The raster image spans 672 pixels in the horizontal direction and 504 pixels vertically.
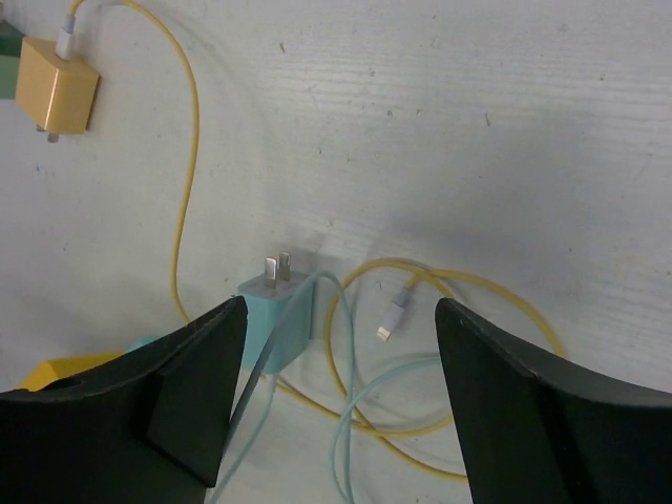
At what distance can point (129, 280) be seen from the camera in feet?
0.979

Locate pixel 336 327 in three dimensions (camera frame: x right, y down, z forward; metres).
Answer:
(-0.004, 0.038, 0.232)

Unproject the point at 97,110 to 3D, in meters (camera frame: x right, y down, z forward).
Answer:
(-0.163, -0.097, 0.269)

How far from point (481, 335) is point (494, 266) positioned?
89 millimetres

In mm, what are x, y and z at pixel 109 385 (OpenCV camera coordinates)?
(-40, 22, 71)

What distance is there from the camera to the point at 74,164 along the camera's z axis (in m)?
0.292

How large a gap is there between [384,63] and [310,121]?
0.150 ft

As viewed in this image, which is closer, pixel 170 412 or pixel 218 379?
pixel 170 412

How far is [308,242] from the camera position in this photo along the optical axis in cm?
22.6

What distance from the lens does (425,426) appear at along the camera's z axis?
22.5 centimetres

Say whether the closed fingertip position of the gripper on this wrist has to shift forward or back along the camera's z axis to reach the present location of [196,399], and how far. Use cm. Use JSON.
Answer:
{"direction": "back", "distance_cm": 5.0}

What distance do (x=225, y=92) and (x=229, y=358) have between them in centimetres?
15.8

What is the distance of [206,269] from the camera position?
26.3cm

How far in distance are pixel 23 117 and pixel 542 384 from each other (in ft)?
1.244

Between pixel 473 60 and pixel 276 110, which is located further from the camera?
pixel 276 110

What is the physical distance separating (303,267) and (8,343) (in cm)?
36.1

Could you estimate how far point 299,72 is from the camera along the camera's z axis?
20.3 centimetres

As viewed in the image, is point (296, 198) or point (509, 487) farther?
point (296, 198)

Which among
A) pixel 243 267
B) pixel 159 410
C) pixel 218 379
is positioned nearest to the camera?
pixel 159 410

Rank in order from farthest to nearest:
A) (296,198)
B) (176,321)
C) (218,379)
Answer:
(176,321), (296,198), (218,379)

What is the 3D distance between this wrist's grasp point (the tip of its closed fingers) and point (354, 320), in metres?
0.079

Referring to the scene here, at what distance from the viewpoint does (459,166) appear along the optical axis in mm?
183

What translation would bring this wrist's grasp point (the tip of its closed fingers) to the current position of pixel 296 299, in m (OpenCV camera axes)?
(-0.023, 0.003, 0.062)

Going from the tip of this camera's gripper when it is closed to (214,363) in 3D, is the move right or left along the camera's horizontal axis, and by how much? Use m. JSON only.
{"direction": "left", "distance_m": 0.034}

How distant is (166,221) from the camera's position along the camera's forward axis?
0.267m

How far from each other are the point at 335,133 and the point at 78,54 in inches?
7.52

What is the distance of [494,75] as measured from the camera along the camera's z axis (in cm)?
16.8
